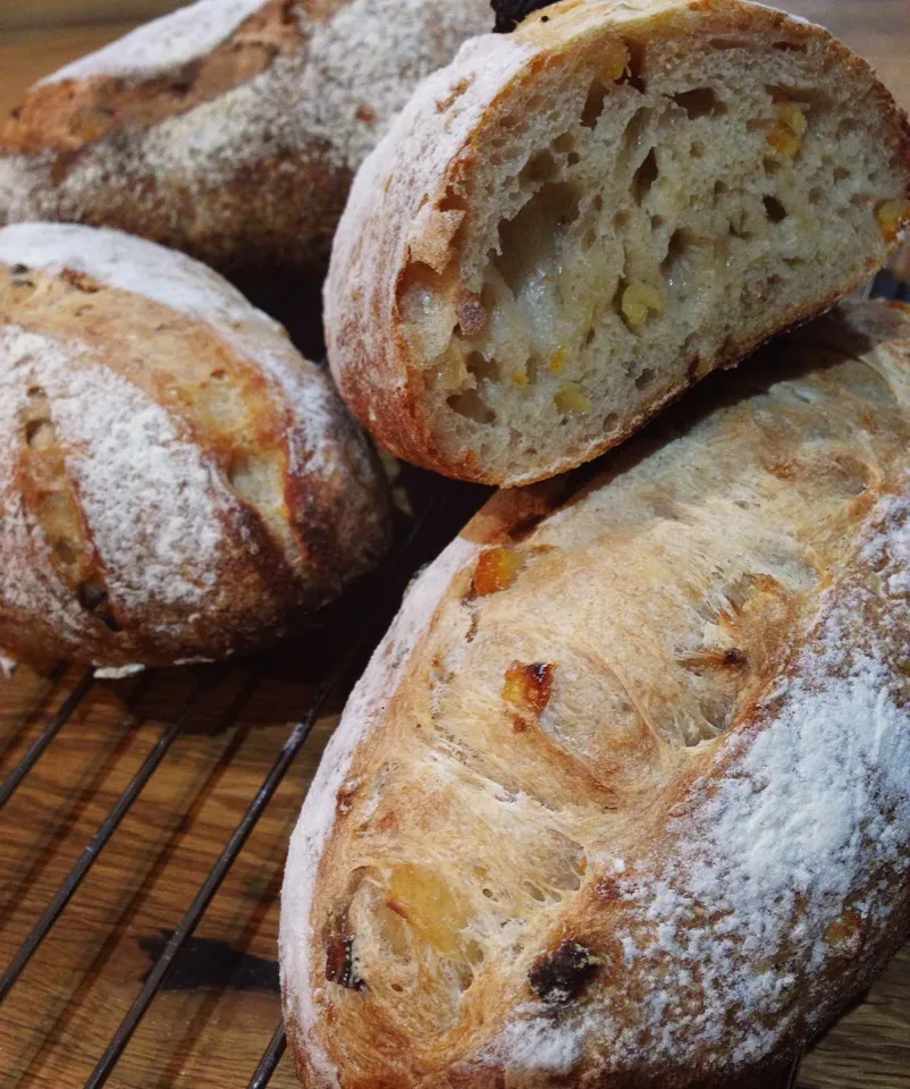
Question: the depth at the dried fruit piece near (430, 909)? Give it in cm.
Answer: 21.8 cm.

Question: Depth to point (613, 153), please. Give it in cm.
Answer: 23.5 cm, roughly.

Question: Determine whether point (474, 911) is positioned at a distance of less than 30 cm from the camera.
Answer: Yes.

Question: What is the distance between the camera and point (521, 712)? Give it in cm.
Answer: 23.0 cm, roughly.

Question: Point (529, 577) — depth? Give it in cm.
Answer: The camera is 24.8 cm from point (529, 577).

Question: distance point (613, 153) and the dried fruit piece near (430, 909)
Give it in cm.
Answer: 11.5 cm or so.

